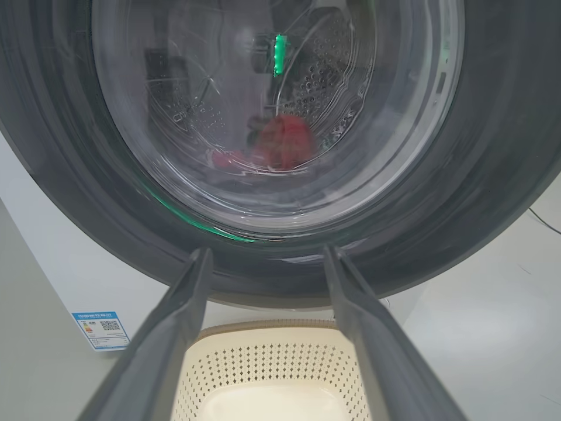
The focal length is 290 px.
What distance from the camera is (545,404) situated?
481mm

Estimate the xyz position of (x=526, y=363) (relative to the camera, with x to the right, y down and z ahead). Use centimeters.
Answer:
(48.4, 30.1, 54.8)

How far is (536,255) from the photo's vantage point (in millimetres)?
810

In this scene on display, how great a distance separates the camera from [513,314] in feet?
2.105

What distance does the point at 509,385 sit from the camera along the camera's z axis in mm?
513

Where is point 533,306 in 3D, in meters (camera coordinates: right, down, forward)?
(0.592, 0.223, 0.664)

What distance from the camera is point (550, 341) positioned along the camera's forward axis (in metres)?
0.590

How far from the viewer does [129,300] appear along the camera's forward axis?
15.57 inches

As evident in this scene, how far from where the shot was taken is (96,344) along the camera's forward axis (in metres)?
0.445

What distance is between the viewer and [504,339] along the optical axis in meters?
0.592

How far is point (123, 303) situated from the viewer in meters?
0.398
